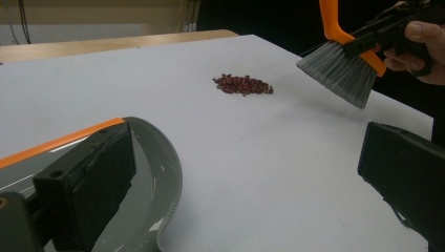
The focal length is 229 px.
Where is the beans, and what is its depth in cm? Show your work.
Location: (242, 84)
Edges: (215, 83), (273, 88)
Span in pixels = √((273 - 215)² + (88 - 83)²) = 58 px
True span ≈ 11.0 cm
Distance from the camera = focal length · true span / span in pixels = 229 · 11.0 / 58 = 43.4 cm
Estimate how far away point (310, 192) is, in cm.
24.4
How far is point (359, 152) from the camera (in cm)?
32.6
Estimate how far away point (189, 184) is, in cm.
21.7
